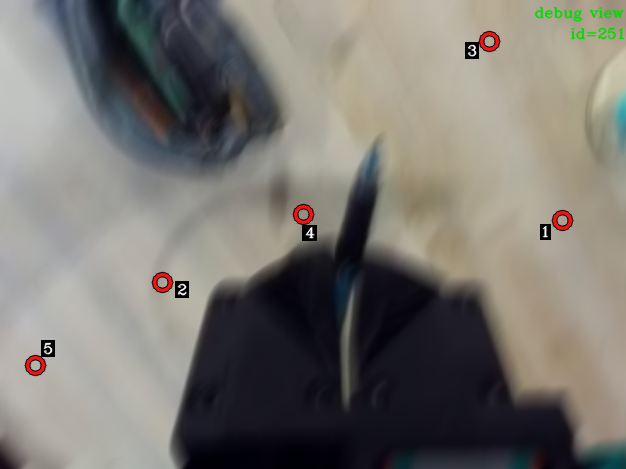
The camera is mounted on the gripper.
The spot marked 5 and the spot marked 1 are 46.4 cm apart.
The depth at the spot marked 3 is 38.9 cm.
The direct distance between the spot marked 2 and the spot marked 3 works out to 33.7 cm.
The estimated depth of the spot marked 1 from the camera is 42.0 cm.
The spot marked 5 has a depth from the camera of 39.9 cm.
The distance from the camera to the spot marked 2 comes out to 39.8 cm.
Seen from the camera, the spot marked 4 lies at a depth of 39.8 cm.
